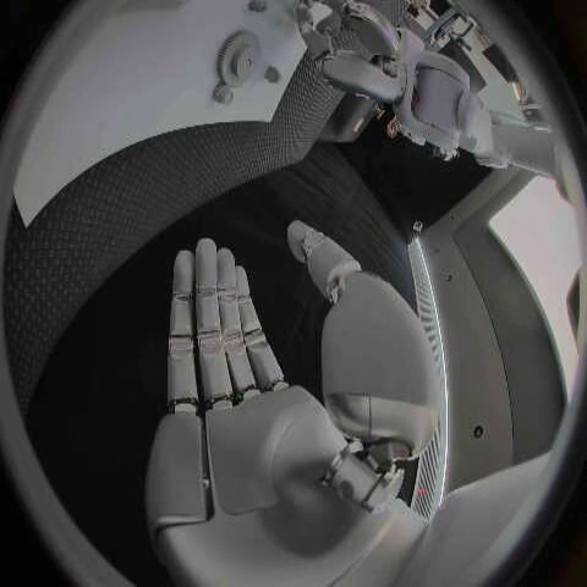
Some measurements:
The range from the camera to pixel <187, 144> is 16.3 centimetres.
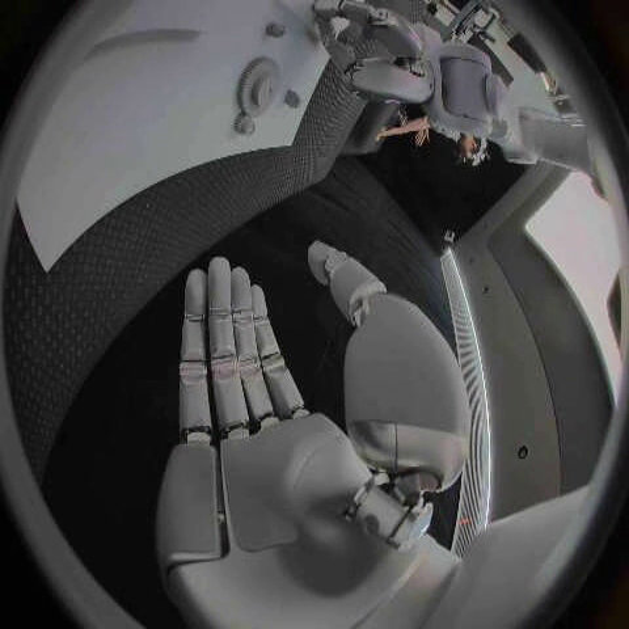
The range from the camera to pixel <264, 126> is 19.7 centimetres.
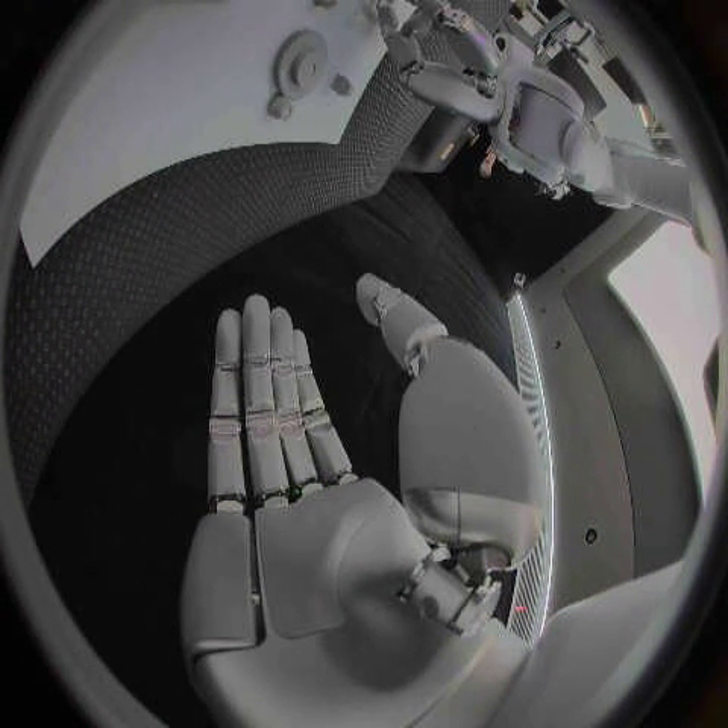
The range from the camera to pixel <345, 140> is 27.7 centimetres.
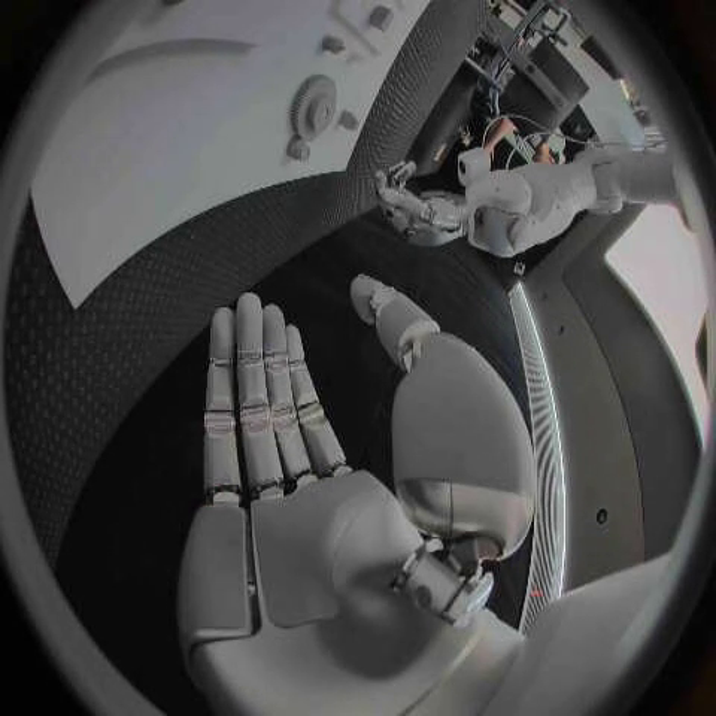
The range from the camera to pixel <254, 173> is 15.7 centimetres.
